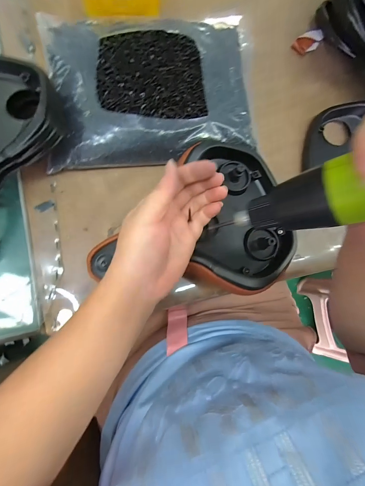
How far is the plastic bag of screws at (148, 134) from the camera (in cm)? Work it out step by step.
Opposite edges: (54, 87), (245, 89)
True size: about 25.2 cm
Apparent size = sqrt((245 - 54)^2 + (89 - 87)^2) = 191 px
Focal length: about 230 px
Depth = focal length * true size / apparent size = 230 * 25.2 / 191 = 30.3 cm
